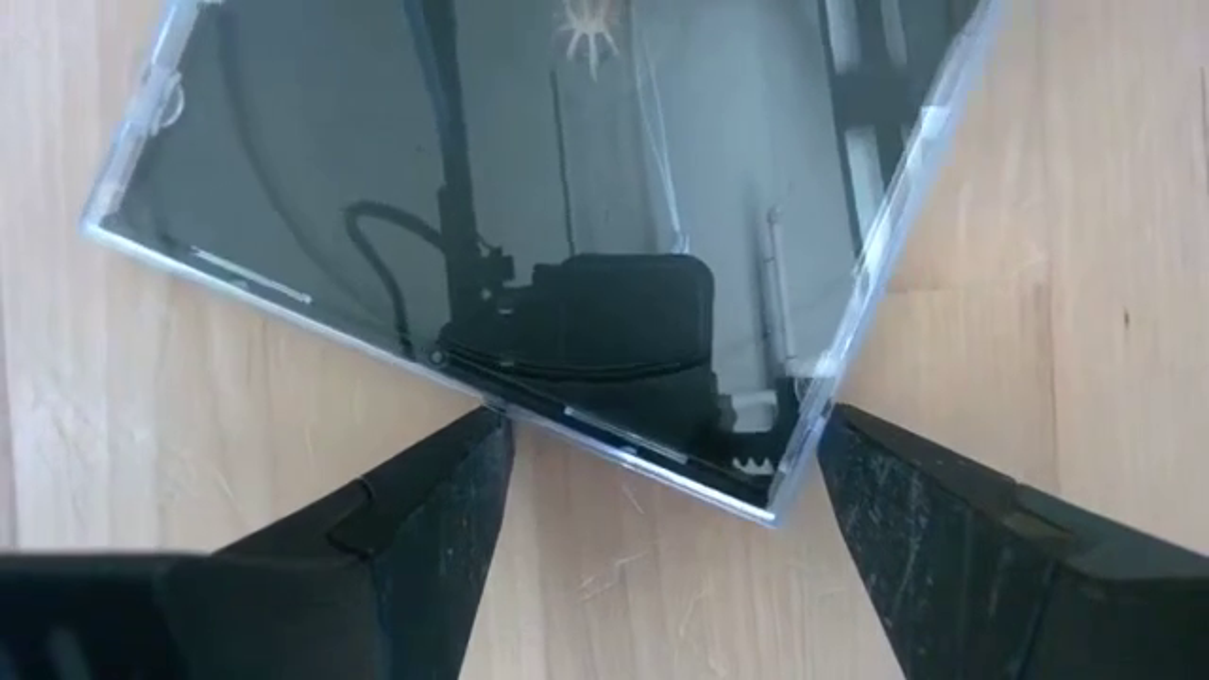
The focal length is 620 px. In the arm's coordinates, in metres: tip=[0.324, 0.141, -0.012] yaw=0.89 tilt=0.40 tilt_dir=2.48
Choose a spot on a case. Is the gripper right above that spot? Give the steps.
Case: at (784, 495)
Going straight down, the gripper lands at: (665, 444)
Gap right in the picture: about 0.021 m
Gap up in the picture: about -0.009 m
Picture right, in the arm's axes = (cos(yaw), sin(yaw)) = (cos(0.89), sin(0.89)) = (0.629, 0.777)
Picture up, in the arm's axes = (-sin(yaw), cos(yaw)) = (-0.777, 0.629)
Move = gap right * picture right + gap up * picture up = 0.021 * (0.629, 0.777) + (-0.009) * (-0.777, 0.629) = (0.020, 0.011) m
Goal = tip + move = (0.324, 0.141) + (0.020, 0.011) = (0.344, 0.152) m
Distance to move = sqrt(0.020^2 + 0.011^2) = 0.023 m
Lined up (within 0.02 m)? 0.023 >= 0.02, so no
